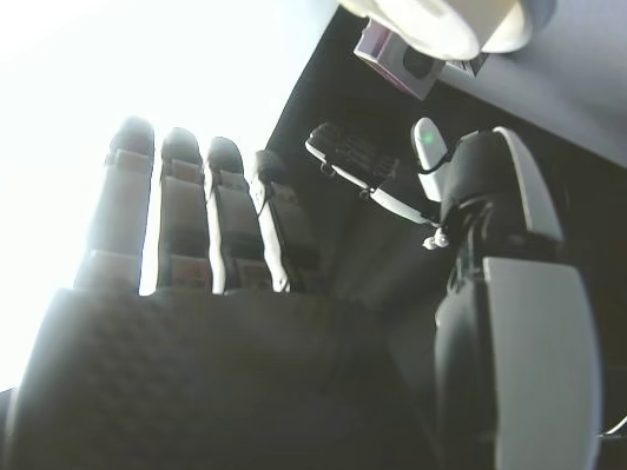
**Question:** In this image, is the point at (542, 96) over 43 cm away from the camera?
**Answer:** Yes.

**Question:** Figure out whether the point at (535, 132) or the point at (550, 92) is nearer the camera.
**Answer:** point at (550, 92)

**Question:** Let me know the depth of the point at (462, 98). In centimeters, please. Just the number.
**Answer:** 86.0

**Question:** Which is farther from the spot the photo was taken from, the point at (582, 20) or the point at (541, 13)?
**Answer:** point at (582, 20)

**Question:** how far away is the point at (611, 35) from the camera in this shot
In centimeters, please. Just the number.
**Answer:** 38.1

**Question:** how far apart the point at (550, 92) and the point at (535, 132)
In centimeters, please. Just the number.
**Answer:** 21.4

